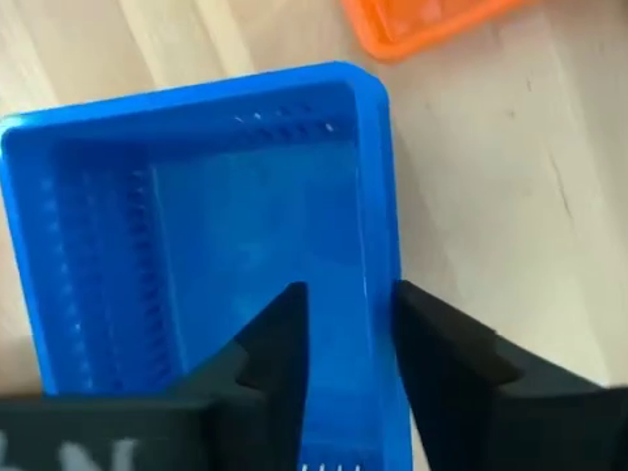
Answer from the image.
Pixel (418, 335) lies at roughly 8.6 cm from the camera.
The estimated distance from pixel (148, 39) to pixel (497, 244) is 18.2 cm.
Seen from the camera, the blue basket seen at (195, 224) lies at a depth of 19.6 cm.
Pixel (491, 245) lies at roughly 18.0 cm from the camera.
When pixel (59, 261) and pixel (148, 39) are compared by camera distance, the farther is pixel (148, 39).
